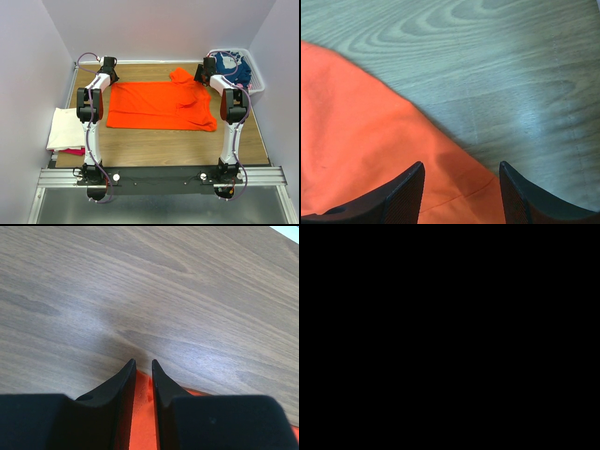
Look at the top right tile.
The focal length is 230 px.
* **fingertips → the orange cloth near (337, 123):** 116 millimeters
